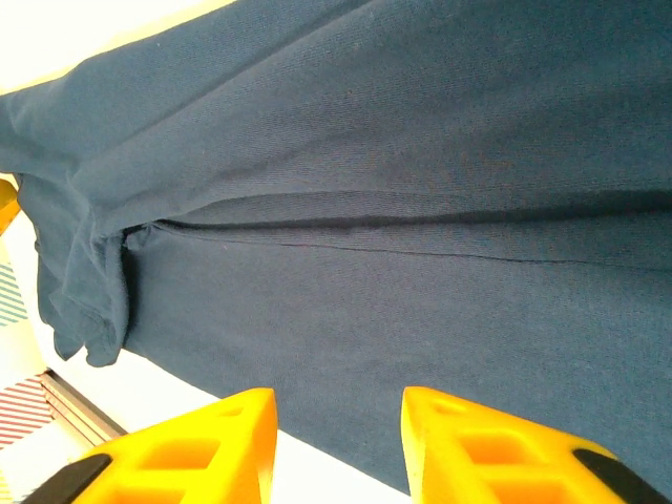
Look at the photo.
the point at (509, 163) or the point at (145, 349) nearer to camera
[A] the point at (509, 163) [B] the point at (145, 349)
[A] the point at (509, 163)
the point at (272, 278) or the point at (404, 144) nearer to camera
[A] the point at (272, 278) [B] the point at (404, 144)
[B] the point at (404, 144)
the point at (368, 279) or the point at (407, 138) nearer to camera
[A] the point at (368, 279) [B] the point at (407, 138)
[B] the point at (407, 138)
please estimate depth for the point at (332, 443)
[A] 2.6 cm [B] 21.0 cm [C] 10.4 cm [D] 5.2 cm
[B] 21.0 cm
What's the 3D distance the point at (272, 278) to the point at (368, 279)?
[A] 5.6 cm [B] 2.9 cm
[A] 5.6 cm
